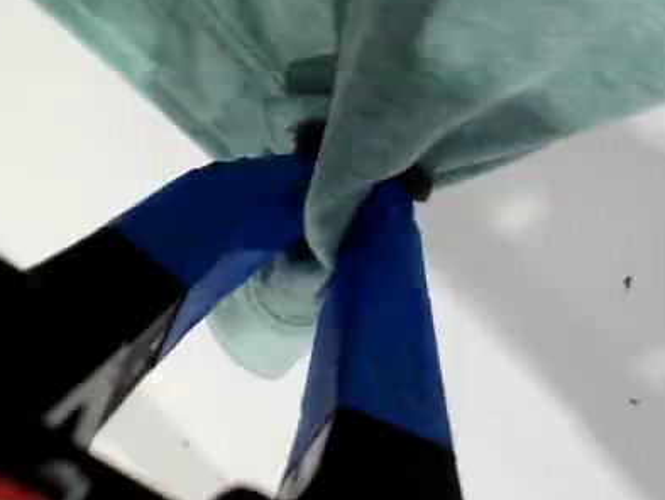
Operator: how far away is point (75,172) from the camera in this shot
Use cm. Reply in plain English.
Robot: It's 19.6cm away.
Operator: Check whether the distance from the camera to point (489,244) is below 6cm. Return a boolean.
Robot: false
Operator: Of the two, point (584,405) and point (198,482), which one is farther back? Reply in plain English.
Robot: Probably point (198,482).
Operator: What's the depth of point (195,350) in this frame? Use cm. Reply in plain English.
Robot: I'd say 22.0cm.
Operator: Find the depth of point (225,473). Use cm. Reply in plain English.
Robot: Point (225,473) sits about 25.0cm away.
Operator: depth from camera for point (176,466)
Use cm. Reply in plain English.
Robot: About 26.0cm from the camera.
